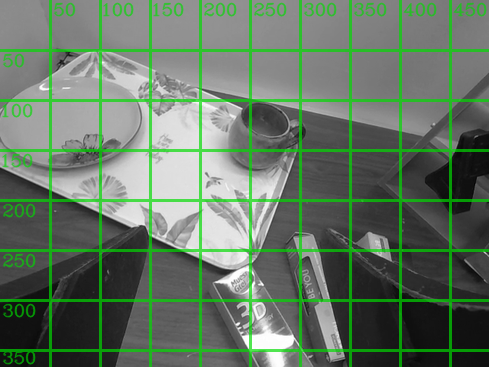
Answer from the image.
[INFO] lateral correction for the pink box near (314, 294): Right.
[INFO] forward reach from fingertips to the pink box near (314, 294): 72 millimeters.
